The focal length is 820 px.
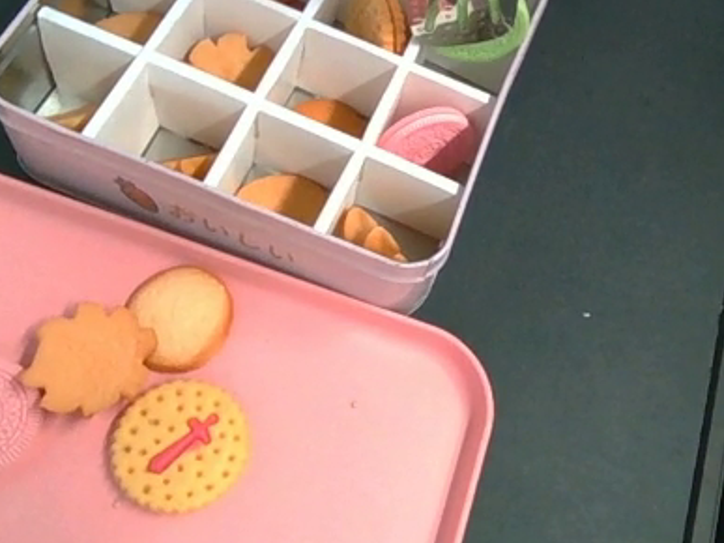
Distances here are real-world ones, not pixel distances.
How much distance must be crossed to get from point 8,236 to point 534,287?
21.5 centimetres

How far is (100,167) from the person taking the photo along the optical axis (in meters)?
0.319

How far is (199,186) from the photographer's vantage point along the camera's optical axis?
30.2cm

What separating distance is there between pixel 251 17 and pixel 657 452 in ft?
0.824

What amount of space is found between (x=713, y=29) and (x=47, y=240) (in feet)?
1.176

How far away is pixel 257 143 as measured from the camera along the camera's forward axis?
1.099 feet

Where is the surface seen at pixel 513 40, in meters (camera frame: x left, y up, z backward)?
(-0.064, 0.097, -0.334)

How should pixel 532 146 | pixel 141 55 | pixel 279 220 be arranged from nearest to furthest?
pixel 279 220
pixel 141 55
pixel 532 146

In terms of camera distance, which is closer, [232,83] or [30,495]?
[30,495]

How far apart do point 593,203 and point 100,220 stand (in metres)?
0.217

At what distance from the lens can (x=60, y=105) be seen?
35.5 cm

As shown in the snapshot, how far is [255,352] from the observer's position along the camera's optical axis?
0.334 m

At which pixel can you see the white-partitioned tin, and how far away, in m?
[259, 212], 0.301 m

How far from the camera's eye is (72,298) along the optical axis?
33.4 cm

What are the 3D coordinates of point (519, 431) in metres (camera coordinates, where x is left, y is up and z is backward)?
(-0.066, -0.066, -0.335)

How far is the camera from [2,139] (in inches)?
14.17

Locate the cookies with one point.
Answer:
[180, 446]

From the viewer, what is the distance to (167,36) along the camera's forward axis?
1.091 feet

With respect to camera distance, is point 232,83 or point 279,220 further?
point 232,83
